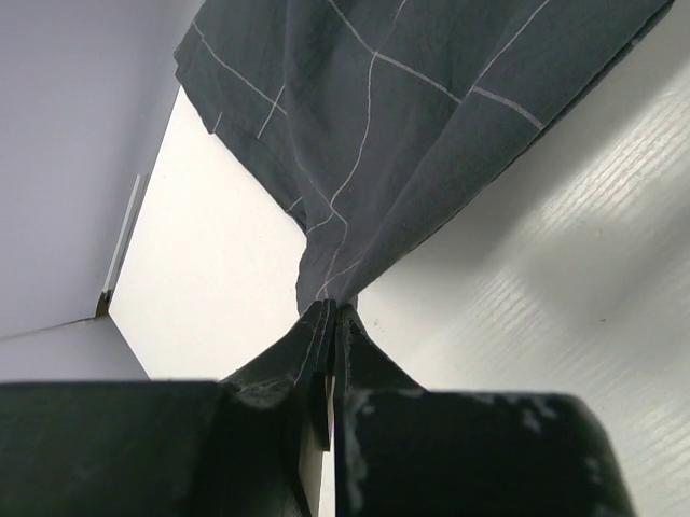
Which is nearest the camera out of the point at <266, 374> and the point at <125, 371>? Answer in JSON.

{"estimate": "point at <266, 374>"}

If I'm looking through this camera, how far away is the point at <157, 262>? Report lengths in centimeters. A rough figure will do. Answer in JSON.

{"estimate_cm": 41}

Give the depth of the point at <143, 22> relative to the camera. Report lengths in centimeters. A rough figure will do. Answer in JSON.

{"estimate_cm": 34}

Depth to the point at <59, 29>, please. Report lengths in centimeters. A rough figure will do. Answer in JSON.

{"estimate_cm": 30}

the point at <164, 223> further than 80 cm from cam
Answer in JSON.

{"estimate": false}

